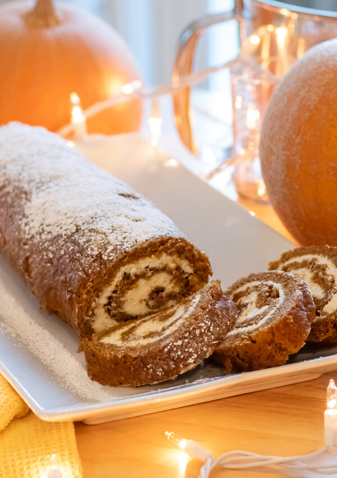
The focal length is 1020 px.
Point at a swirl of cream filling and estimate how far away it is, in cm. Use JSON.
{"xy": [142, 289], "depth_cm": 58.2}
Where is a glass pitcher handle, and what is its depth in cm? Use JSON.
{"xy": [187, 65], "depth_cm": 76.3}
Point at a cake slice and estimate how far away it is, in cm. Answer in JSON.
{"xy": [161, 341], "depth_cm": 53.3}
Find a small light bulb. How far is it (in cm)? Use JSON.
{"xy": [77, 117], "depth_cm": 78.8}
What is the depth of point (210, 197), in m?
0.711
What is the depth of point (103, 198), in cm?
61.9
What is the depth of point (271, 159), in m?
0.638
